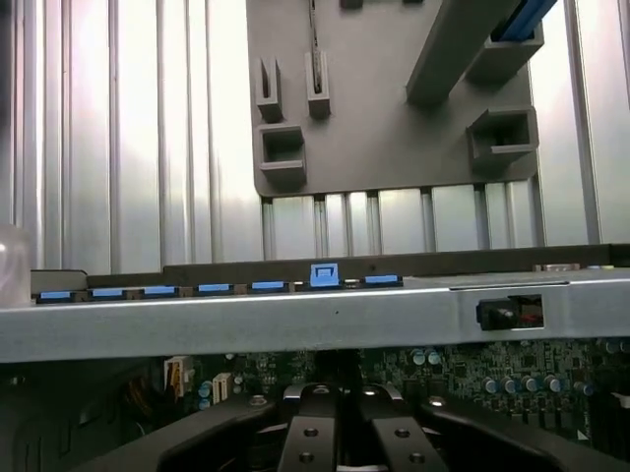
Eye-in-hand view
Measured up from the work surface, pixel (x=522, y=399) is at 0.018 metres.
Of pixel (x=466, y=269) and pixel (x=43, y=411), pixel (x=43, y=411) is higher.
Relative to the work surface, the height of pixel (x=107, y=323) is 0.170 metres.
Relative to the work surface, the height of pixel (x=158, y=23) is 0.000 metres.
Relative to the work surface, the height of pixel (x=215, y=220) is 0.000 metres.
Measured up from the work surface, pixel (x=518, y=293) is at 0.169 metres.
